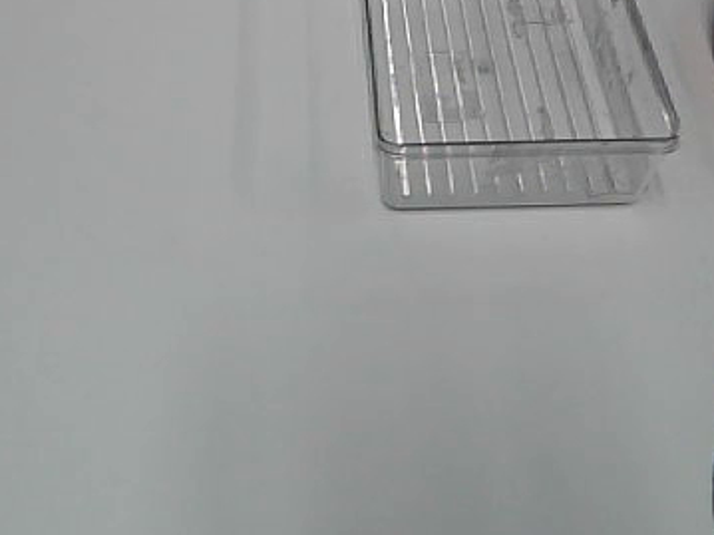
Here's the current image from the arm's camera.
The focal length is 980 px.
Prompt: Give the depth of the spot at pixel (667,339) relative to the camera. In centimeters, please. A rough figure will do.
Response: Roughly 42 cm from the viewpoint.

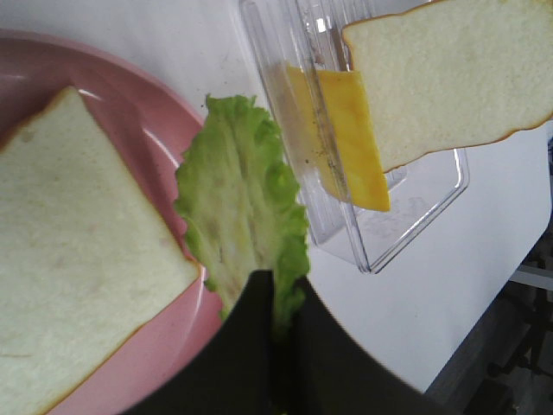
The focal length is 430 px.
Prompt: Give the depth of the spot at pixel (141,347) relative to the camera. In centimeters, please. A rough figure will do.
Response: Roughly 22 cm from the viewpoint.

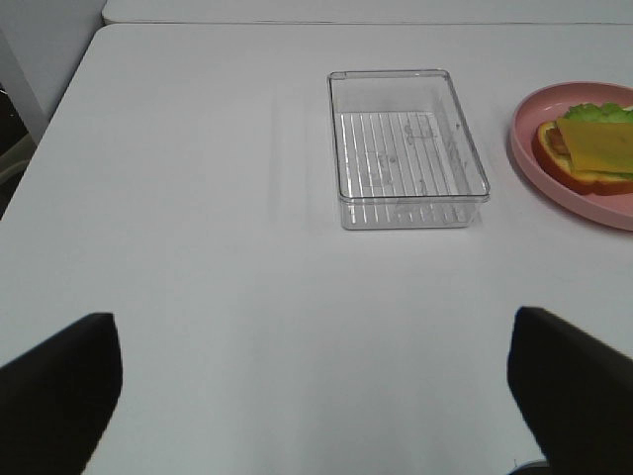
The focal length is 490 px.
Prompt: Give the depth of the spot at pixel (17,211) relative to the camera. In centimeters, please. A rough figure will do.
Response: Roughly 47 cm from the viewpoint.

